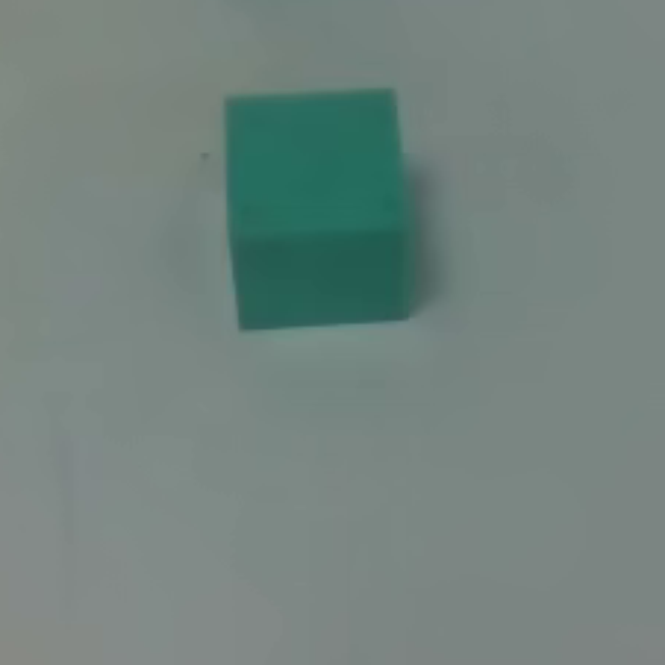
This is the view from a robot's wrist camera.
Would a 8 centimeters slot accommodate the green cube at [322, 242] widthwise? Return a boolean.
True
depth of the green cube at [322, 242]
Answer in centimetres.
Approximately 40 centimeters
